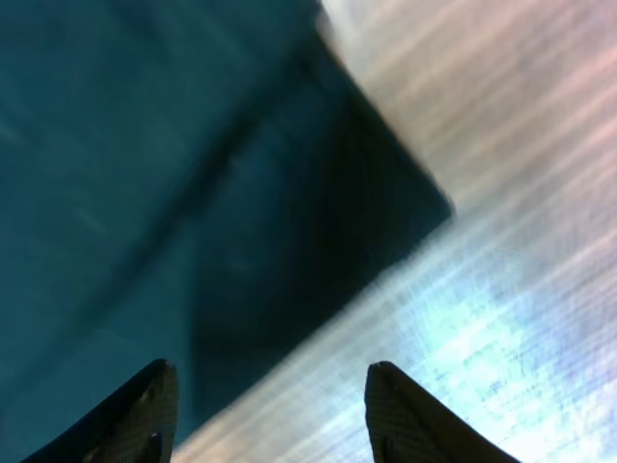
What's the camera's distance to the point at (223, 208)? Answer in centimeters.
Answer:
Close to 12.1 centimeters.
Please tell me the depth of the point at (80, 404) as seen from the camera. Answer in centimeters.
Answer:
Looks like 14.2 centimeters.
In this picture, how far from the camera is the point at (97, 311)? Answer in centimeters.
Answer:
That's 13.1 centimeters.
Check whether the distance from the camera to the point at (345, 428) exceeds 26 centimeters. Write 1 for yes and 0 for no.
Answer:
0
